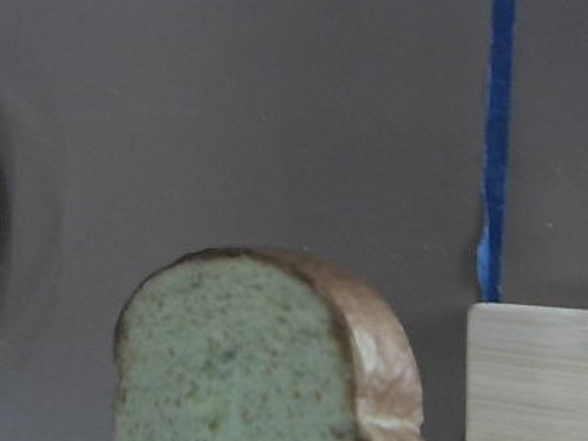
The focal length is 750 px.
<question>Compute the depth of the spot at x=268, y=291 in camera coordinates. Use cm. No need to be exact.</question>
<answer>about 17 cm</answer>
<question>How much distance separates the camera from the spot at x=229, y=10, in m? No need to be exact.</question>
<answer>about 0.38 m</answer>
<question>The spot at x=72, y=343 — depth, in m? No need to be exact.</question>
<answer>about 0.43 m</answer>
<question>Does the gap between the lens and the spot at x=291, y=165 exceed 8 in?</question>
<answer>yes</answer>
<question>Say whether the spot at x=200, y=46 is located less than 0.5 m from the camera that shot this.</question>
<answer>yes</answer>
